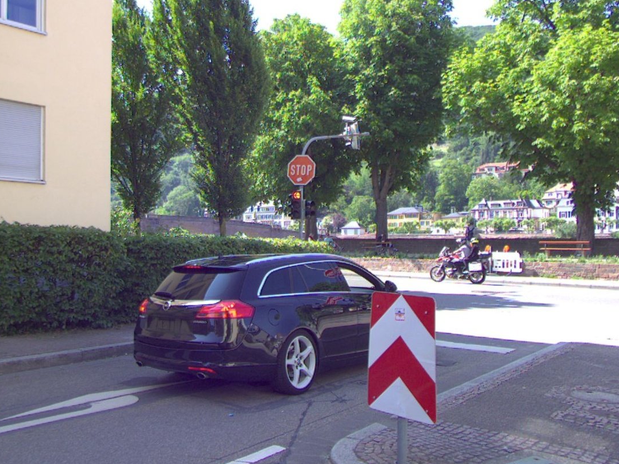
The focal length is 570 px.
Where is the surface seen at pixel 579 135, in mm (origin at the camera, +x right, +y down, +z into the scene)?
(11749, -4095, 27418)

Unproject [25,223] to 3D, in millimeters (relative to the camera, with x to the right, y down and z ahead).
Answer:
(-4638, -148, 8654)

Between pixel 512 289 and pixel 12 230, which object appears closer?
pixel 12 230

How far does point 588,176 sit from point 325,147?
1493 cm

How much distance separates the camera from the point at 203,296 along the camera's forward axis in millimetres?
5475

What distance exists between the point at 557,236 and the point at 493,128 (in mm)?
6253

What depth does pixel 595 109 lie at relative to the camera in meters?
25.5

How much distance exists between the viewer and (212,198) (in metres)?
18.4

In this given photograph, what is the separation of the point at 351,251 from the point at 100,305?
22.6 meters

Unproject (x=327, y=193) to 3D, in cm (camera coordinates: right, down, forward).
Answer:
(107, -252, 3915)

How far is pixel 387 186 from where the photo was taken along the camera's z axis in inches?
1516

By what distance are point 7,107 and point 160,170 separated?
12.7 metres

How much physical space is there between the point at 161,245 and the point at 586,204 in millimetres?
25732

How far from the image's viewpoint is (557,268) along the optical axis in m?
26.3

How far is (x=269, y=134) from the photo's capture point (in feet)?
113

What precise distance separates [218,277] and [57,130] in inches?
270

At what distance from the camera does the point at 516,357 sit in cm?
781

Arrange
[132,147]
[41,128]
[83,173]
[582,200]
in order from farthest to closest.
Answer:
1. [582,200]
2. [132,147]
3. [83,173]
4. [41,128]

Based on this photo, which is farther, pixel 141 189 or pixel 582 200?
pixel 582 200

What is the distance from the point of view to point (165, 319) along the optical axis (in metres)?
5.58

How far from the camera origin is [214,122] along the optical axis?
17803mm

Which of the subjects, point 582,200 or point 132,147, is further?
point 582,200

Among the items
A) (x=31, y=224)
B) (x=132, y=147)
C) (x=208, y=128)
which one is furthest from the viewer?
(x=132, y=147)
